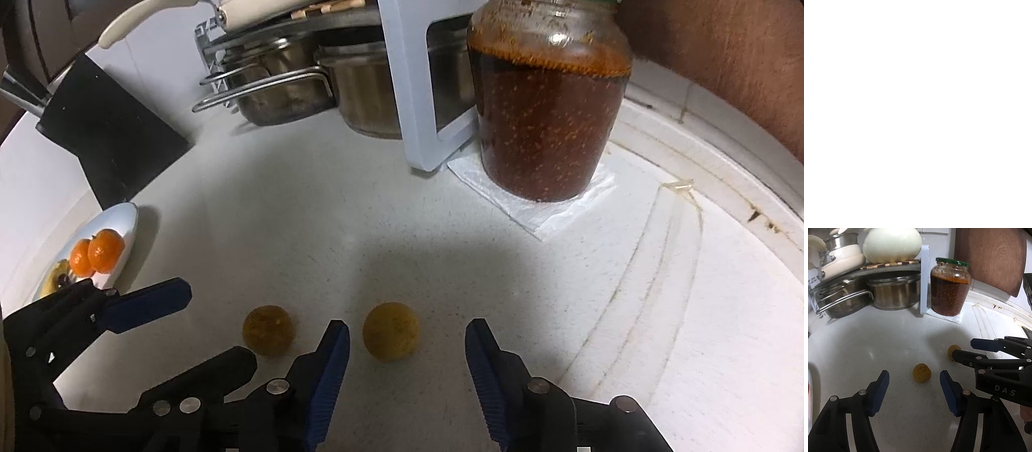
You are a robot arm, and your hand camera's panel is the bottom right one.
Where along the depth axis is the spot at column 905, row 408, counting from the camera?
119 millimetres.
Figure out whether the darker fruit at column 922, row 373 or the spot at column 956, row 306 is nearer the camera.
The darker fruit at column 922, row 373.
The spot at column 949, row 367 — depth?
166 millimetres.
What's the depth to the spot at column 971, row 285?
321 millimetres.
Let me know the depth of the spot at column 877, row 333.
217 millimetres.
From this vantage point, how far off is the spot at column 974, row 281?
307 millimetres.
